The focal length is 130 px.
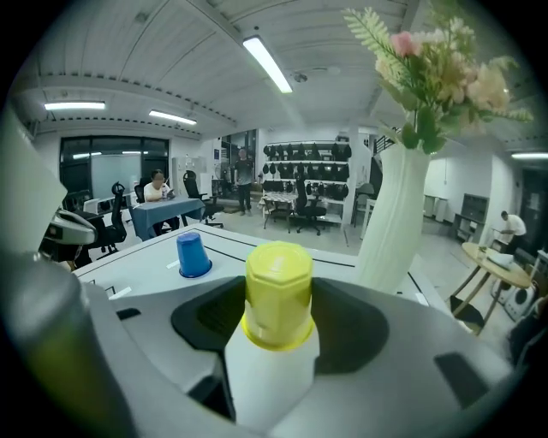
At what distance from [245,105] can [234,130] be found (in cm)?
138.7

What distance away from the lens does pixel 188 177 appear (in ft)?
6.05

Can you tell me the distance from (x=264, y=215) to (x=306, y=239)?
1.54 m

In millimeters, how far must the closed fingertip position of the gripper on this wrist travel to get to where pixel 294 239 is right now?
2179

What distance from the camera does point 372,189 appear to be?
2.90m

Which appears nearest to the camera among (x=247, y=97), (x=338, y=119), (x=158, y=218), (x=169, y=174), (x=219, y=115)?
(x=158, y=218)

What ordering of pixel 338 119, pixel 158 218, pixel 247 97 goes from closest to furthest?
1. pixel 158 218
2. pixel 247 97
3. pixel 338 119

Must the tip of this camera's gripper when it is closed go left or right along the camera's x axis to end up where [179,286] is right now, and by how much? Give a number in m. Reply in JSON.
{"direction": "left", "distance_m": 0.178}

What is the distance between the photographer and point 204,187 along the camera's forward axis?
4593 millimetres

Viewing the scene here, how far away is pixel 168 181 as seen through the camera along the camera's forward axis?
3726 mm

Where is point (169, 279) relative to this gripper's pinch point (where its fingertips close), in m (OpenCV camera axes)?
(-0.212, 0.076, 0.091)

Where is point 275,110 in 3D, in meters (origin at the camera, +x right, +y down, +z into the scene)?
(-0.094, -2.859, 2.944)

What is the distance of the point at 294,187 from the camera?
9.658 feet

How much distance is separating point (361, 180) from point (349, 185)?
6.957 ft

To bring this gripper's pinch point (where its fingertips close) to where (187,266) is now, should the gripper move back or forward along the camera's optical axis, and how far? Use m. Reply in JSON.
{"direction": "forward", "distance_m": 0.107}

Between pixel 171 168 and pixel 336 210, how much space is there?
5457mm

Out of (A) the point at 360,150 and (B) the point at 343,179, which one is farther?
(A) the point at 360,150

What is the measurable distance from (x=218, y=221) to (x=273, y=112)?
3313 mm

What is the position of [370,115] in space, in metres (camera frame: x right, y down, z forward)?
(2.148, -2.362, 2.173)

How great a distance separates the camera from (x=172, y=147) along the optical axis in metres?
3.34

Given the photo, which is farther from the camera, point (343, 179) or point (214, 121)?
point (214, 121)

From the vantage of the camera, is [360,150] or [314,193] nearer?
[314,193]

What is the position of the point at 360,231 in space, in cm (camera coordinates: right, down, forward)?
(180.9, 35.5, 258.4)

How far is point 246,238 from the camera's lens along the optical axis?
0.41 meters

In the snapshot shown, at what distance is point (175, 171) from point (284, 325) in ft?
16.68

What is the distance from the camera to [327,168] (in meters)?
2.60

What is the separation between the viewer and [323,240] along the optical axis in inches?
85.36
